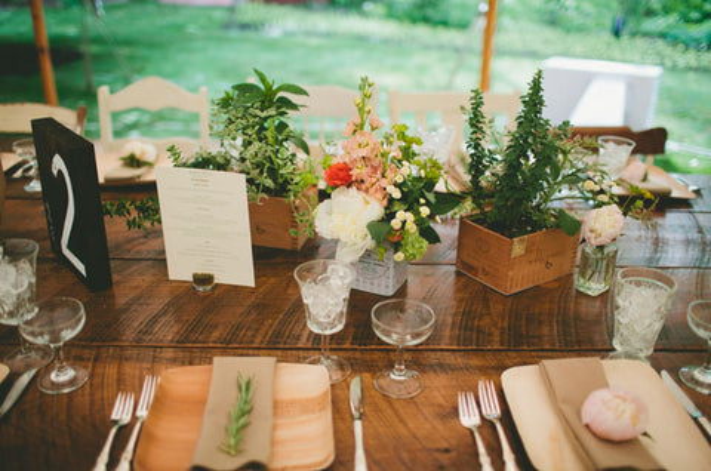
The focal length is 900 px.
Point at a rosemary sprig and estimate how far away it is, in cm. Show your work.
Position in the image: (239, 416)
Endpoints: (230, 455), (248, 378)
Apparent span = √((248 - 230)² + (455 - 378)²) = 79 px
Actual span ≈ 9.2 cm
Distance = focal length · actual span / apparent span = 900 · 9.2 / 79 = 104.8 cm
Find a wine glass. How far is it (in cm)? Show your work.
Position in the image: (326, 307)
Endpoints: (322, 259), (334, 382)
Apparent span = √((334 - 322)² + (382 - 259)²) = 124 px
Actual span ≈ 16.1 cm
Distance = focal length · actual span / apparent span = 900 · 16.1 / 124 = 116.9 cm
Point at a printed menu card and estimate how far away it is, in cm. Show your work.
Position in the image: (205, 224)
Endpoints: (182, 168), (230, 283)
Apparent span = √((230 - 182)² + (283 - 168)²) = 125 px
Actual span ≈ 18.4 cm
Distance = focal length · actual span / apparent span = 900 · 18.4 / 125 = 132.5 cm
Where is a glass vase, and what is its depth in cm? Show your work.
Position in the image: (379, 273)
Endpoints: (357, 273), (406, 273)
Apparent span = 406 - 357 = 49 px
Actual span ≈ 7.2 cm
Distance = focal length · actual span / apparent span = 900 · 7.2 / 49 = 132.2 cm
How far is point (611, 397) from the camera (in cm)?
104.2
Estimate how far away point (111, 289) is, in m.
1.354
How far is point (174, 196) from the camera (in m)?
1.316
